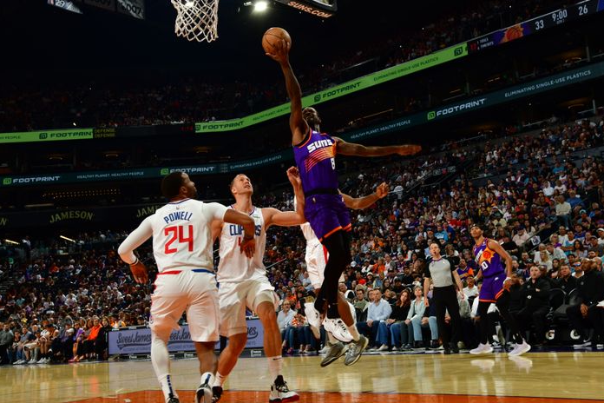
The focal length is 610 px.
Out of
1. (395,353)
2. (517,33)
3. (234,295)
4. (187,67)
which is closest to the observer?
(234,295)

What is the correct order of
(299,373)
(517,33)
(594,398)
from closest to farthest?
(594,398) → (299,373) → (517,33)

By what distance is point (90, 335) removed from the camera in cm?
1840

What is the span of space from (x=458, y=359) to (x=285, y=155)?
25.6 meters

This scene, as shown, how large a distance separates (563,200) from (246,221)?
1373 cm

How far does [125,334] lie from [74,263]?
15018 mm

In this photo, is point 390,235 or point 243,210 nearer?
point 243,210

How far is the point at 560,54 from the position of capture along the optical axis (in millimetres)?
28842

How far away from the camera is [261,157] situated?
3555 cm

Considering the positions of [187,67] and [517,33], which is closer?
[517,33]

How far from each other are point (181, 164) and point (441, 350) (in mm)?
27855

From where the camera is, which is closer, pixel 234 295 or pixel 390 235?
pixel 234 295

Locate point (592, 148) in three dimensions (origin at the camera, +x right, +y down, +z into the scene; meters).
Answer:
(9.41, -1.73, 19.52)

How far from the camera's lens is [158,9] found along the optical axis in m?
35.9

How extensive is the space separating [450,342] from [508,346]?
1136 mm

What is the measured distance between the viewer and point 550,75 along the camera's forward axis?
2501 centimetres

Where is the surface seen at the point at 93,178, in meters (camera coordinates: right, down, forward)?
(-12.29, -1.35, 36.21)

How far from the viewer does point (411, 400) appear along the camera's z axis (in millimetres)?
4942

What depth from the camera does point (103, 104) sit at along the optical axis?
39362mm

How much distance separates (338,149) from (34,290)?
1065 inches

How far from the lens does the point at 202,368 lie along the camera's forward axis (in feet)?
14.9

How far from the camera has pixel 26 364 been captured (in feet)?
62.6

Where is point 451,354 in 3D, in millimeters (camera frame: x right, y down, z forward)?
(2512, 2570, 10148)
